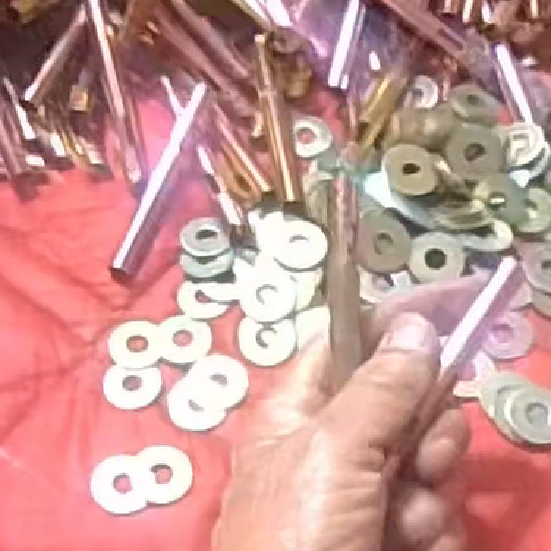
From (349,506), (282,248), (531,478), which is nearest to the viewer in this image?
(349,506)

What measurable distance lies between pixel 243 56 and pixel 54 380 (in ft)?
0.56

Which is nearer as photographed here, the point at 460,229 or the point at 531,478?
the point at 531,478

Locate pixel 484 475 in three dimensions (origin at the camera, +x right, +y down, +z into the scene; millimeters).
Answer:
(73, 70, 383)

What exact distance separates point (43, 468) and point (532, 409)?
0.18m

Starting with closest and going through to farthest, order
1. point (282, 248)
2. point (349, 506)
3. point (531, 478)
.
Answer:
point (349, 506), point (531, 478), point (282, 248)

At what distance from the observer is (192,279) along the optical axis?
0.43 m

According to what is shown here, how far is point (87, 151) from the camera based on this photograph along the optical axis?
1.502 ft

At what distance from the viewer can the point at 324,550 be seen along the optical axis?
0.910 feet

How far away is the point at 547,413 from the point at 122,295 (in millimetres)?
168

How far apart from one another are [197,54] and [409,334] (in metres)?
0.20

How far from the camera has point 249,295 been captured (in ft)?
1.38

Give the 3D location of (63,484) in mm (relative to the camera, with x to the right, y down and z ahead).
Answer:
(-76, 74, 382)

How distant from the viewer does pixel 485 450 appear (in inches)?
15.25

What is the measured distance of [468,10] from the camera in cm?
47.9

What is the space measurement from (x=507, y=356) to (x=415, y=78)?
13.6 centimetres

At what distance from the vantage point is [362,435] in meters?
0.30

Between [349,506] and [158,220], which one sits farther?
[158,220]

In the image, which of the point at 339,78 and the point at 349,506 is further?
the point at 339,78

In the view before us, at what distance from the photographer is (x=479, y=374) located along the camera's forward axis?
0.41m

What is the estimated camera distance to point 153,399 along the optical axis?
403 millimetres

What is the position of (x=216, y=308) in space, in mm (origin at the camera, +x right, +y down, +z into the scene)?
(-23, 13, 422)

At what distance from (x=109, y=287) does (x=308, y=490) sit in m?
0.17
